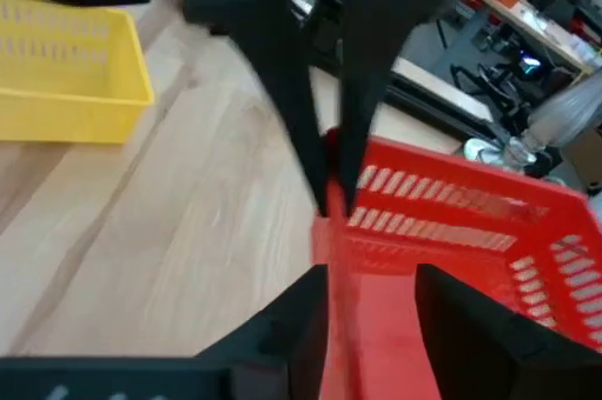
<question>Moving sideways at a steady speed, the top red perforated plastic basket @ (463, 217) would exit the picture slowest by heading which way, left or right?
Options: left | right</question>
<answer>left</answer>
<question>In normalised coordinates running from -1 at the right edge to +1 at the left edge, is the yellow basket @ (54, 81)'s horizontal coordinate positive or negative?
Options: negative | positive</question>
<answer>positive</answer>
